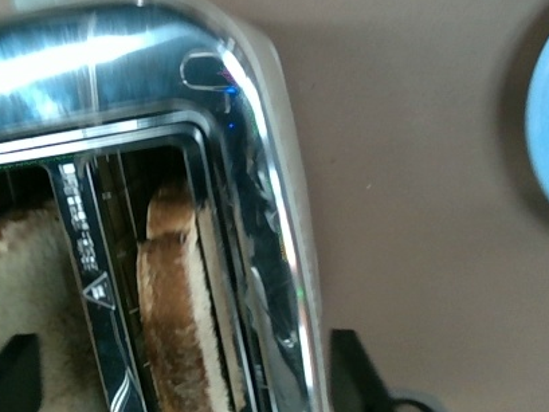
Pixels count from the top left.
| the bread slice at x=181, y=345 left-right offset from the gripper axis (cm) | 0.2 left |
| Image up/down needed from the gripper axis for the toaster at x=69, y=106 | up |
| side offset from the fingertips to the toaster at x=69, y=106 (cm) | 4.3 left |
| distance from camera to the bread slice at x=181, y=345 (cm) | 16.4 |
